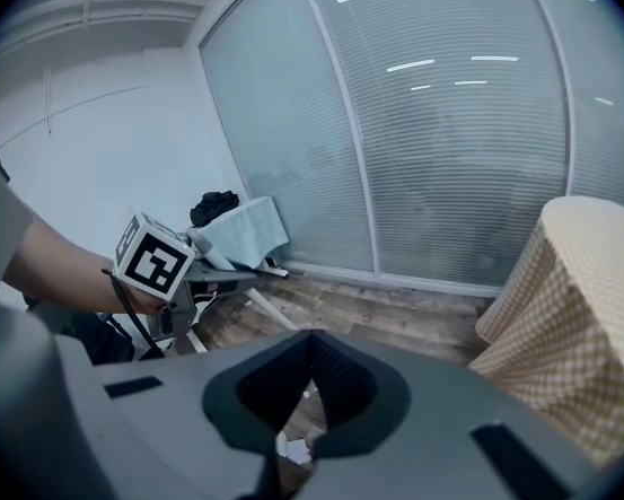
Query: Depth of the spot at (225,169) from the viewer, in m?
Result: roughly 1.395 metres
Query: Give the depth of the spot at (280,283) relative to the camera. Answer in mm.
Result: roughly 1555 millimetres
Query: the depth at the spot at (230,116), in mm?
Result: roughly 1079 millimetres
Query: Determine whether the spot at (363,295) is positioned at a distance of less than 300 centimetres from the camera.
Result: yes
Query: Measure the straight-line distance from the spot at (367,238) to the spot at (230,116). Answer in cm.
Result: roughly 142.9 centimetres
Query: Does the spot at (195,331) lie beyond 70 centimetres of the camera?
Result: yes
